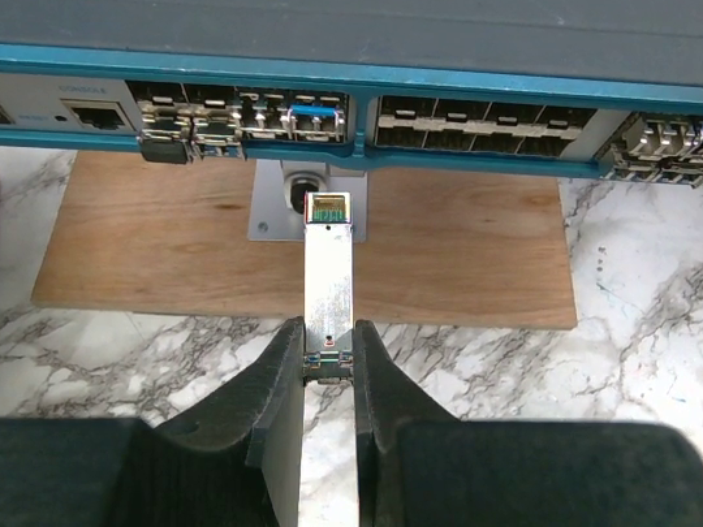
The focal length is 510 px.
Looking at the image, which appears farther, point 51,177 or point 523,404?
point 51,177

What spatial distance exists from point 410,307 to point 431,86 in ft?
0.97

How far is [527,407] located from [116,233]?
365 mm

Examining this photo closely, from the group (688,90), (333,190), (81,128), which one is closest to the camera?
(688,90)

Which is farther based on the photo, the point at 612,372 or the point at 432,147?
the point at 612,372

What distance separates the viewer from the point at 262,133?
13.7cm

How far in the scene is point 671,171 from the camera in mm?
145

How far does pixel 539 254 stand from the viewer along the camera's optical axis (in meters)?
0.42

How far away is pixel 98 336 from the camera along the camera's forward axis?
0.41 m

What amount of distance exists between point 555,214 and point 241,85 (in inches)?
14.79

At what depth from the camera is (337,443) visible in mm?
378

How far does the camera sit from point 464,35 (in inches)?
5.05

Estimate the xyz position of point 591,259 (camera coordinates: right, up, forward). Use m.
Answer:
(0.207, 0.003, 0.437)

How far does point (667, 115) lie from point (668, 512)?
0.13 m

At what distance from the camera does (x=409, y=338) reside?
0.41 m

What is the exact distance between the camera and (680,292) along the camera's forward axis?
16.70 inches

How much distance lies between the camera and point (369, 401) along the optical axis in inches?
3.45

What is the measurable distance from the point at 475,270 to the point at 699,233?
0.21 metres

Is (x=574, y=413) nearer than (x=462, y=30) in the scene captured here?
No

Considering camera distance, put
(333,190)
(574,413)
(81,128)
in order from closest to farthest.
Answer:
(81,128), (574,413), (333,190)

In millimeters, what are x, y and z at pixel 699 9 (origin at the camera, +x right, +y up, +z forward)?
(93, 68, 134)

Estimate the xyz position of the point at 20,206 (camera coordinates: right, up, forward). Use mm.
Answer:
(-301, 52, 460)

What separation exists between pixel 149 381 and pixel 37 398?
0.09 m
